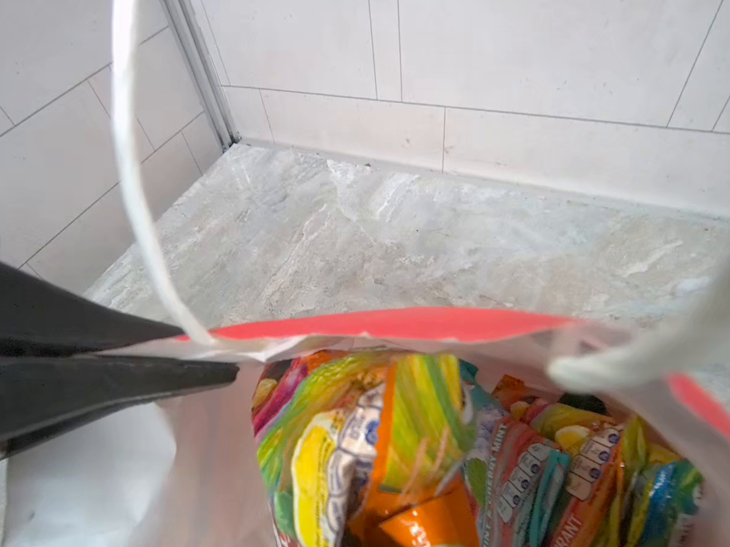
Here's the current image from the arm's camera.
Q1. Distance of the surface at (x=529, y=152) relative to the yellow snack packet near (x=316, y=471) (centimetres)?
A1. 54.1 centimetres

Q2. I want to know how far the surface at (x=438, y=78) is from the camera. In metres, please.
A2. 0.545 metres

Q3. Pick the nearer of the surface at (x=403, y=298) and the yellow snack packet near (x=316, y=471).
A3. The yellow snack packet near (x=316, y=471)

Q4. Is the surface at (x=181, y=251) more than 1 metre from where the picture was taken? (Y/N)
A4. N

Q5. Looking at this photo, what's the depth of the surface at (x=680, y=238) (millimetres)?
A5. 459 millimetres

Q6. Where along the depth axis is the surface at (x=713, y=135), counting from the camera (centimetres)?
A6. 45.3 centimetres

